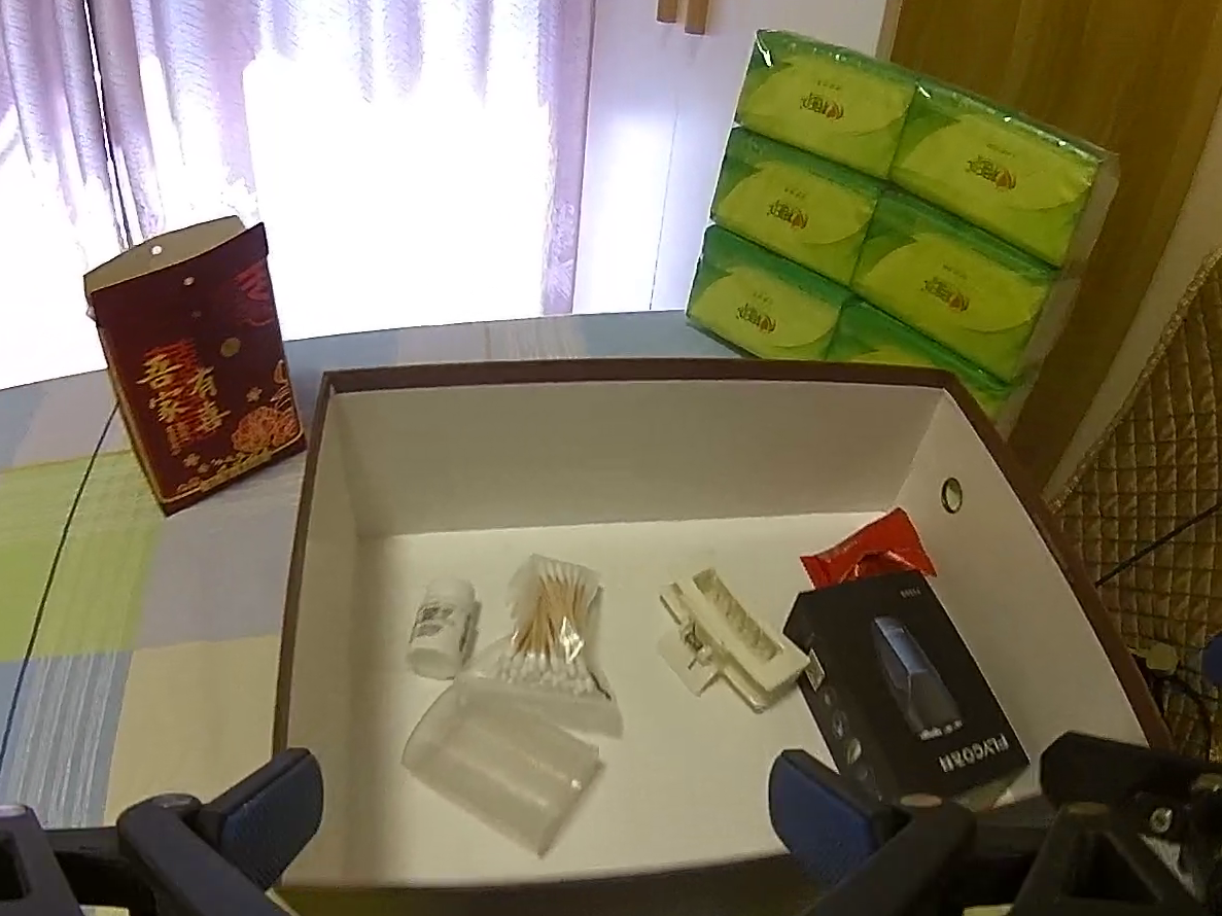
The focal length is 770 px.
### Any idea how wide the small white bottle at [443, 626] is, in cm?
It measures about 3.2 cm.

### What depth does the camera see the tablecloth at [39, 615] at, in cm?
It's roughly 38.6 cm from the lens.

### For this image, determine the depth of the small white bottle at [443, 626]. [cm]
The depth is 36.8 cm.

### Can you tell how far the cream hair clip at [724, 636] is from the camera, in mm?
Roughly 371 mm from the viewpoint.

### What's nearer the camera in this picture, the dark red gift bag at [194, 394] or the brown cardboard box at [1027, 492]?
Should be the brown cardboard box.

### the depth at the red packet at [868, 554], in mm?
Looks like 401 mm.

